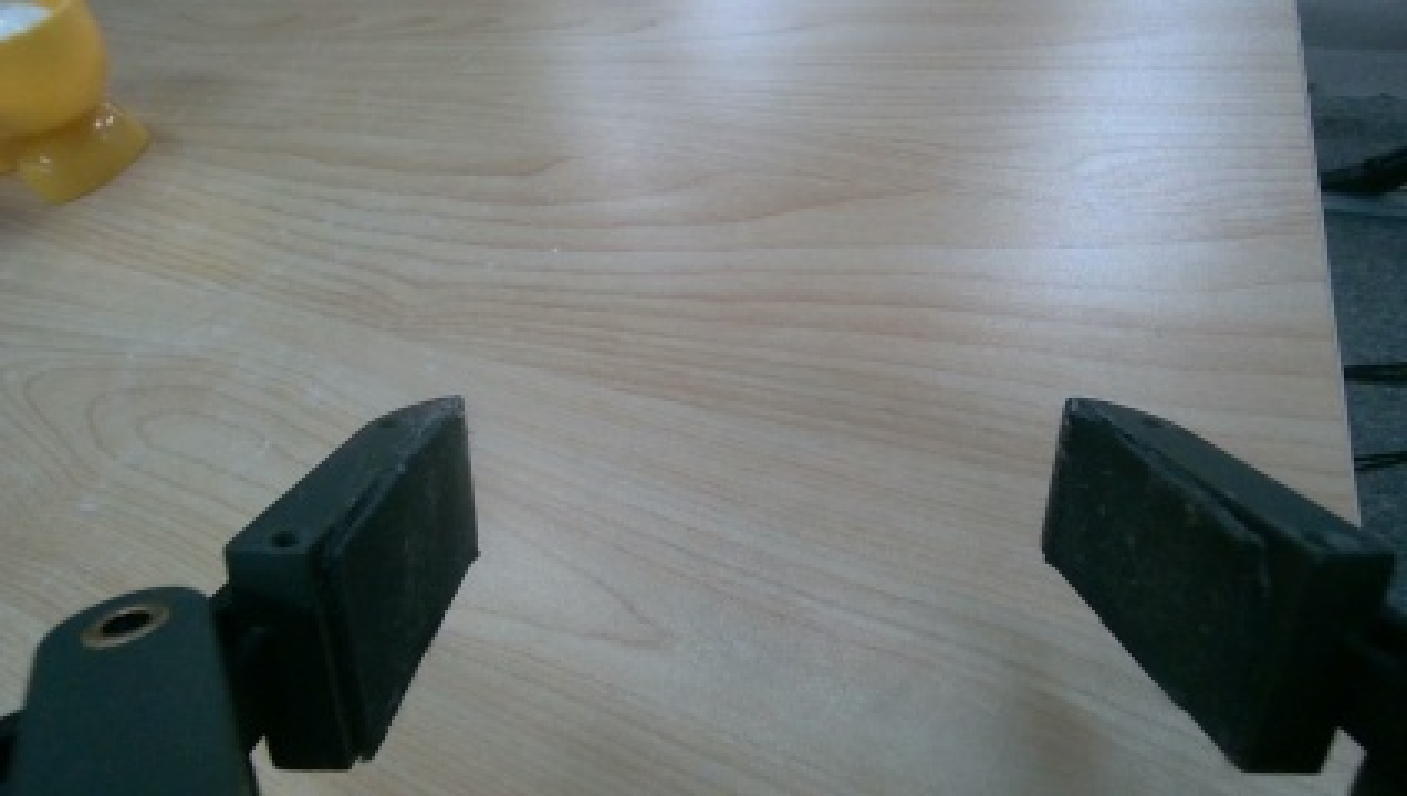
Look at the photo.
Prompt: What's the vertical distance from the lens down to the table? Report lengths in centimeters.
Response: 11.8

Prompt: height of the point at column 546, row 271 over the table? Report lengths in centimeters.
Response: 0.0

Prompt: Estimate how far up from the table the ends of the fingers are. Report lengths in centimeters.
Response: 2.8

